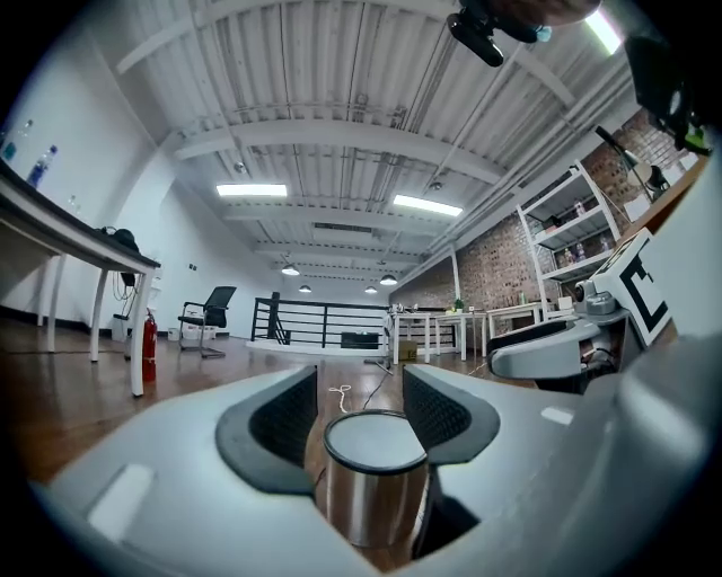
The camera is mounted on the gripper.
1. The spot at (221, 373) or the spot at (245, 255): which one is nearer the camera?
The spot at (221, 373)
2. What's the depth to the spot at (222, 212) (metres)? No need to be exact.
3.1 m
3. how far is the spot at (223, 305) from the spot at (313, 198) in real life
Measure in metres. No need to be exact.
2.6 m
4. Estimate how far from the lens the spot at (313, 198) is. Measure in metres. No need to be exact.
3.2 m
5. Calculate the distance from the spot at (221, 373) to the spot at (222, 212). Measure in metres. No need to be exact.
3.6 m
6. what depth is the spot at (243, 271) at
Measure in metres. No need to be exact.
4.3 m
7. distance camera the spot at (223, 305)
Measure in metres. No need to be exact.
1.9 m
